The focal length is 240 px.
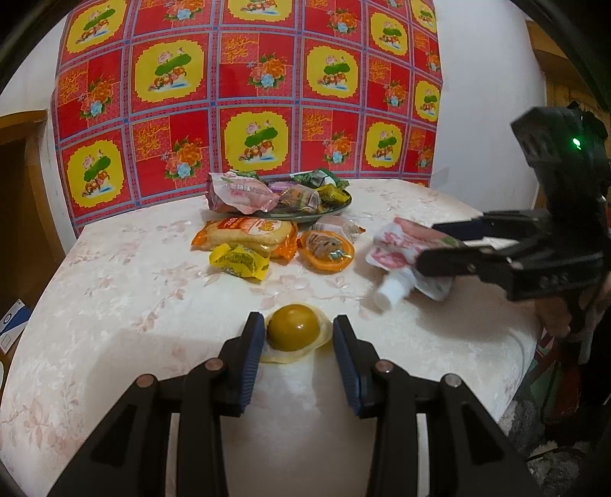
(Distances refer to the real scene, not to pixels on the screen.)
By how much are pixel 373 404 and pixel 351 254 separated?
12.9cm

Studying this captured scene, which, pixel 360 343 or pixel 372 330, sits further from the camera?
pixel 372 330

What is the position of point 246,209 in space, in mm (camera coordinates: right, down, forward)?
(-47, -48, 210)

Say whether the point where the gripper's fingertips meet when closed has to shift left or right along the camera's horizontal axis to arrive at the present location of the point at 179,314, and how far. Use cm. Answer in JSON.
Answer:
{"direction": "left", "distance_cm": 7.6}

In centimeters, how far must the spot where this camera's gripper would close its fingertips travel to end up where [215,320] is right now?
4.9

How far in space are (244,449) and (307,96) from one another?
47.0 centimetres

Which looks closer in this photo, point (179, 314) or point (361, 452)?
point (361, 452)

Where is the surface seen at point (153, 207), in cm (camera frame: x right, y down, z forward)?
(-22.6, -8.5, 31.2)

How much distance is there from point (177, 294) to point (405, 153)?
0.582 m

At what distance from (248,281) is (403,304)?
4.40 inches

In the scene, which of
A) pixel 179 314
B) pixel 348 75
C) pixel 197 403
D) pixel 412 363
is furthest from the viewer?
pixel 348 75

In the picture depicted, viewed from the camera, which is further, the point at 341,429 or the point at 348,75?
the point at 348,75

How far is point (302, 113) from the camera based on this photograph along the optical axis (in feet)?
1.192

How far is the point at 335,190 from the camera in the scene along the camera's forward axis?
271 millimetres

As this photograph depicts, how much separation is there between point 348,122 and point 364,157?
0.299 ft

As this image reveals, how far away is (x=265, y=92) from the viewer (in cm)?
31.9

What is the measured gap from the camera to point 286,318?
0.379 feet

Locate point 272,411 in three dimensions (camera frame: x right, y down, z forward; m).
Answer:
(-0.011, 0.067, 0.088)

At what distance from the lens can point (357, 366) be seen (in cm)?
7.8

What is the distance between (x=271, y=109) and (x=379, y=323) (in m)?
0.375

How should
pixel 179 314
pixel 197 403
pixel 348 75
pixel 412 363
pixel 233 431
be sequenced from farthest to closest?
pixel 348 75 > pixel 179 314 > pixel 412 363 > pixel 233 431 > pixel 197 403

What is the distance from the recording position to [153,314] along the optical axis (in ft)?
0.435

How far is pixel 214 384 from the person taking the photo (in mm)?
69

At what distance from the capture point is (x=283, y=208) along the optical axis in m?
0.250

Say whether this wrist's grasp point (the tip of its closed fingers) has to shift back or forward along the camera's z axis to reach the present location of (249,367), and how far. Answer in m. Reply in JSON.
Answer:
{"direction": "back", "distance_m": 0.047}

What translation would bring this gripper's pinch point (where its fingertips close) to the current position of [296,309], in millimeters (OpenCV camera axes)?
(0, -10, -10)

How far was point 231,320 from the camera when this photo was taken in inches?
5.32
